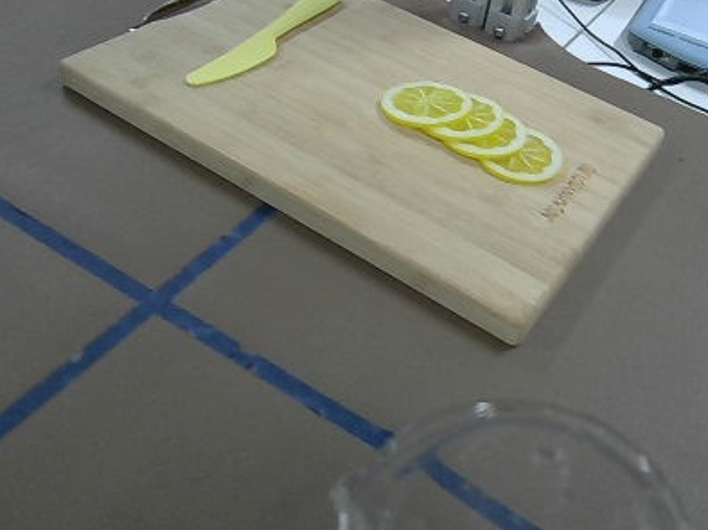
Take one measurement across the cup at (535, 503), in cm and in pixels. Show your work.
Physical size ~ 15.1 cm
Opposite edges: (335, 503), (680, 503)
Apparent size = 680 - 335 = 345 px
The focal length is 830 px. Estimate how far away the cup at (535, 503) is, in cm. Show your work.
Distance = focal length * physical size / apparent size = 830 * 15.1 / 345 = 36.3 cm
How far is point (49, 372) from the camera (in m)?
0.360
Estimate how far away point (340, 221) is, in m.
0.448
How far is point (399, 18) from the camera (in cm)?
64.1
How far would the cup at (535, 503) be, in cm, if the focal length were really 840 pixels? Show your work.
Distance = focal length * physical size / apparent size = 840 * 15.1 / 345 = 36.8 cm
